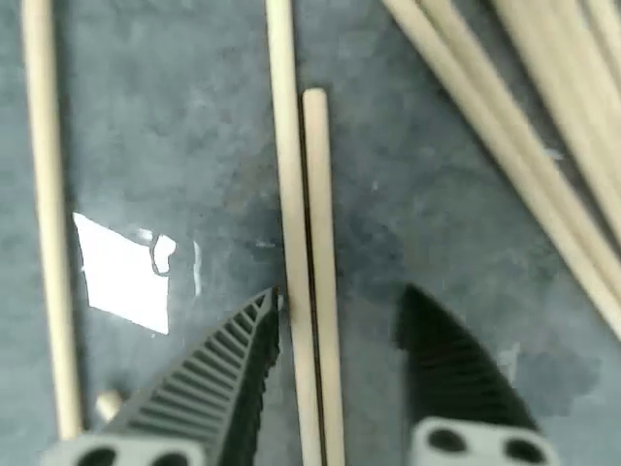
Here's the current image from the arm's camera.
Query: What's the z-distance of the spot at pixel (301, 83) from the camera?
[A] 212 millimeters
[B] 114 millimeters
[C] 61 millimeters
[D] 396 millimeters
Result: B
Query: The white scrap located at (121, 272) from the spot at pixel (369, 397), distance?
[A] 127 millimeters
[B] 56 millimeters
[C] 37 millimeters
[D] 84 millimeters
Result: D
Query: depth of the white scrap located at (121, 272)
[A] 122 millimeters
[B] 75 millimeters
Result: A
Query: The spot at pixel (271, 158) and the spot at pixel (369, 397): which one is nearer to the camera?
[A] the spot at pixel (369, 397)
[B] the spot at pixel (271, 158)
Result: B
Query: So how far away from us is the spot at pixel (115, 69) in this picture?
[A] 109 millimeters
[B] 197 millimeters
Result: A
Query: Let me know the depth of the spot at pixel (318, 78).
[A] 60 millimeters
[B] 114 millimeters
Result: B
